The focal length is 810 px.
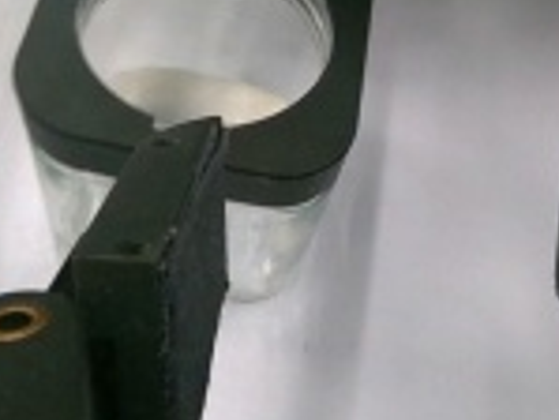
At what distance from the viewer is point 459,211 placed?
0.26m

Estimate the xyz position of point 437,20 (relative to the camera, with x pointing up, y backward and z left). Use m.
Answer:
(0.070, -0.294, -0.058)

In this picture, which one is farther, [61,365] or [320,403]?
[320,403]

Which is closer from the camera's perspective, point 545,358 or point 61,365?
point 61,365

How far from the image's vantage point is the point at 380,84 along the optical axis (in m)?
0.28

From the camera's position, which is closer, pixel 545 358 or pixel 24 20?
pixel 545 358

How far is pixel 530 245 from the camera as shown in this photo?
0.26 meters

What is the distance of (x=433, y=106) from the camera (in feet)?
0.91

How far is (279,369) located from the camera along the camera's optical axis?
0.23m

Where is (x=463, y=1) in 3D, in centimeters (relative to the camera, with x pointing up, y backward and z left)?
(7.8, -29.9, -6.9)

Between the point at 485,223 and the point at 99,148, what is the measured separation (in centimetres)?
14.0

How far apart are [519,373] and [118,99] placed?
5.70 inches

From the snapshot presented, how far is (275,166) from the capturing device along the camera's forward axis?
169 millimetres

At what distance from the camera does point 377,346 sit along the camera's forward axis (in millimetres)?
237

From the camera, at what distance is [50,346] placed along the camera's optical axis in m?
0.07

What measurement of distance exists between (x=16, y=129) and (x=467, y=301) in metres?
0.15

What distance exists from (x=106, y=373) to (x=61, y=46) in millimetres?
110

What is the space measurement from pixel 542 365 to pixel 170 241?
191mm

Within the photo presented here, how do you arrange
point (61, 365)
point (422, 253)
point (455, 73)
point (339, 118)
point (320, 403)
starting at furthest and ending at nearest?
1. point (455, 73)
2. point (422, 253)
3. point (320, 403)
4. point (339, 118)
5. point (61, 365)

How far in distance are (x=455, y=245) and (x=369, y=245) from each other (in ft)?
0.09

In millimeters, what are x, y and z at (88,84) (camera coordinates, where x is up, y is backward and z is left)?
(26, -169, 39)

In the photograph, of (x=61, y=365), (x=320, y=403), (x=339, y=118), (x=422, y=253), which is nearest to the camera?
(x=61, y=365)

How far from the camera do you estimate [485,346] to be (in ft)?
0.79
